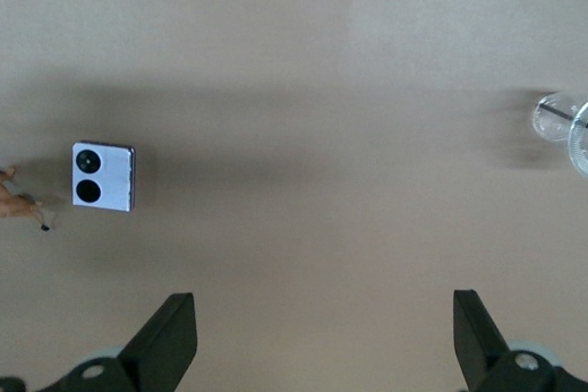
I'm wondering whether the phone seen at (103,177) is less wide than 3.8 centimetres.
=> Nope
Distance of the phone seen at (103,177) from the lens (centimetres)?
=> ~55.7 centimetres
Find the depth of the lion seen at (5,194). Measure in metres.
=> ~0.543 metres
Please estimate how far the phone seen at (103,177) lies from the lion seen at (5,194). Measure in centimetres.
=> ~11.9 centimetres
